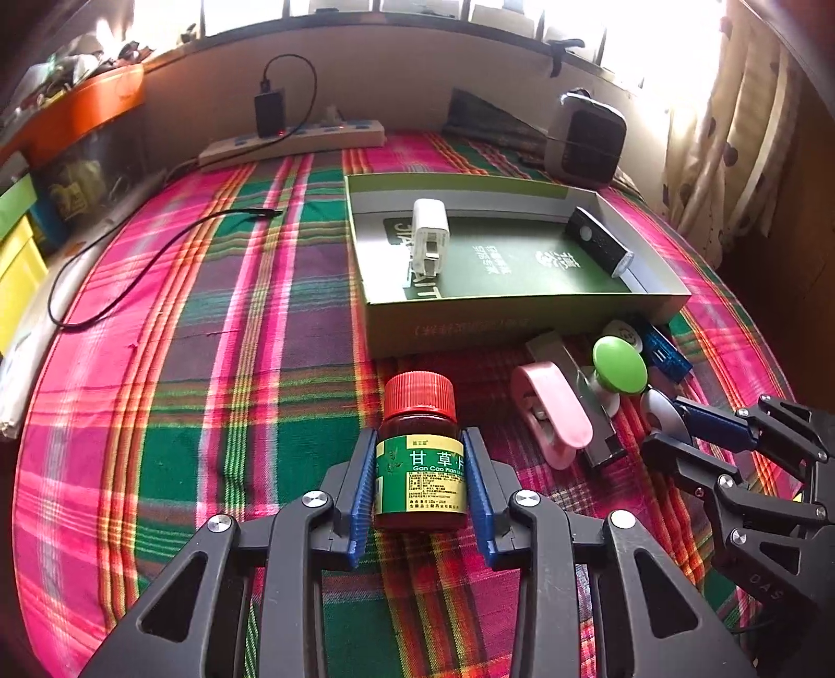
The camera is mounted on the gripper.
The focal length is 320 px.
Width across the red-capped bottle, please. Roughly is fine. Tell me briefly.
About 3 centimeters.
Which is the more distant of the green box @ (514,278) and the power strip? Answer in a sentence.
The power strip is farther.
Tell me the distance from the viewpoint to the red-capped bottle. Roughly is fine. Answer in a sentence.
It's 9 centimeters away.
